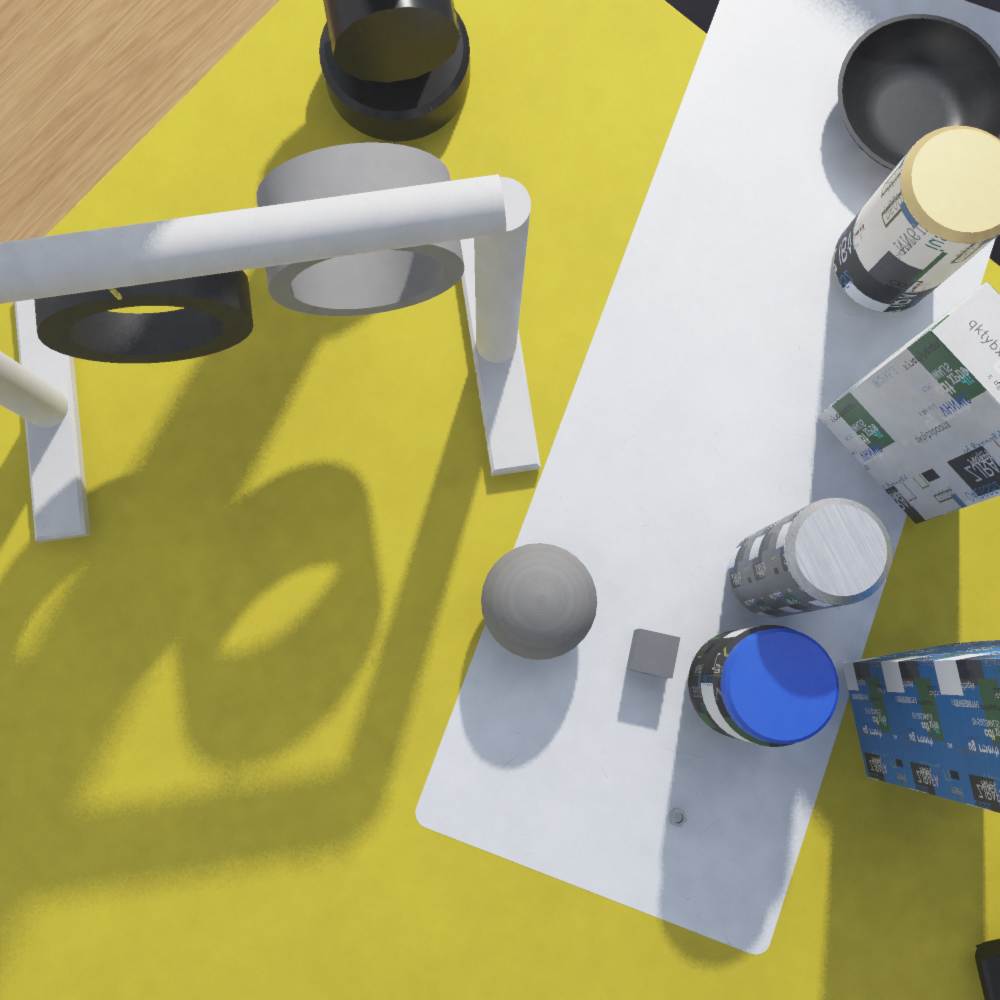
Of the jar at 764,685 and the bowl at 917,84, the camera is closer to the jar.
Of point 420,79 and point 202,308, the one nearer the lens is point 202,308.
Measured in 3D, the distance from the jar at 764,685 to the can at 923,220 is 25.8 cm.
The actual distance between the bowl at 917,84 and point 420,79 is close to 32.4 cm.
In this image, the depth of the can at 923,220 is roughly 57.6 cm.
